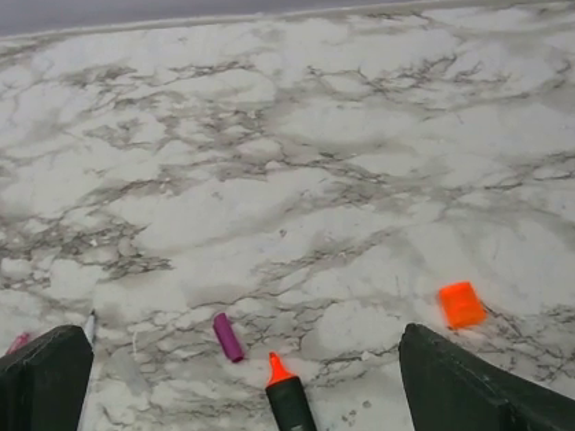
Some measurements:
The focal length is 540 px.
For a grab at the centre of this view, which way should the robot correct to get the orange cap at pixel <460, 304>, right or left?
right
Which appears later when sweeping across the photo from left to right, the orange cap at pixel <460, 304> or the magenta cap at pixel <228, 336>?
the orange cap
